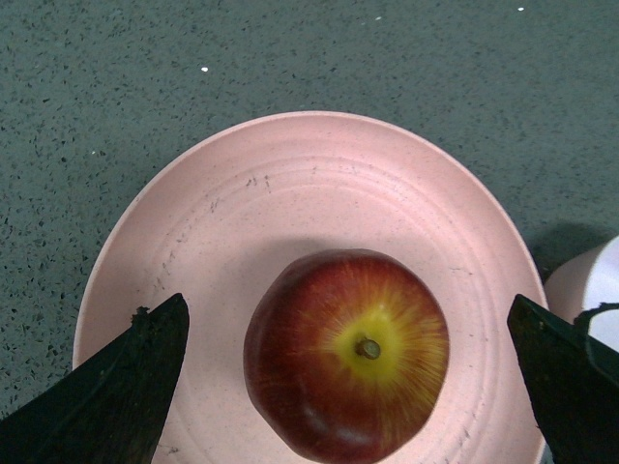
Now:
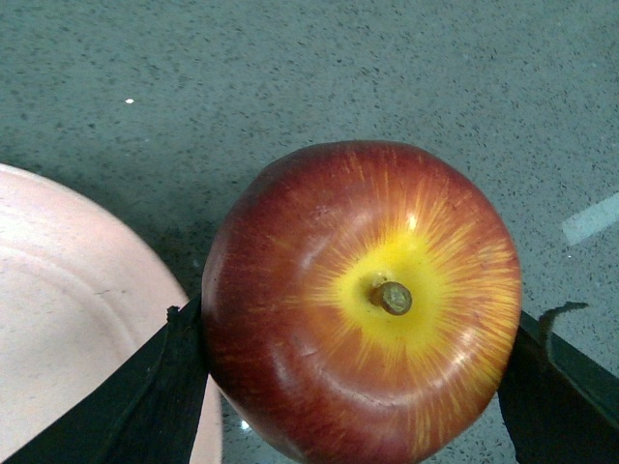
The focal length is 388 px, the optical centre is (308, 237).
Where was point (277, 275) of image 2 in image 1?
moved
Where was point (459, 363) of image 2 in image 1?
moved
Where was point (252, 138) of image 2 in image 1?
[563, 195]
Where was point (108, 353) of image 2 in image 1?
[459, 312]
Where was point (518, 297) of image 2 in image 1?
moved
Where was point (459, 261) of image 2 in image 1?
moved
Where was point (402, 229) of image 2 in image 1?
moved
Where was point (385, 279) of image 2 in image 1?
moved
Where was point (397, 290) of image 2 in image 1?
moved
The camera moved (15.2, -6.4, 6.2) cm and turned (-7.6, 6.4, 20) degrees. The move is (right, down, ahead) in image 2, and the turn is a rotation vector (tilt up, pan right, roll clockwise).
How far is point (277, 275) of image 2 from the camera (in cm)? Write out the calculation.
In image 1: it moved, so can't triangulate
Estimated depth ≈ 7.4 cm
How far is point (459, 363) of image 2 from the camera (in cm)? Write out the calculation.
In image 1: it moved, so can't triangulate
Estimated depth ≈ 7.5 cm
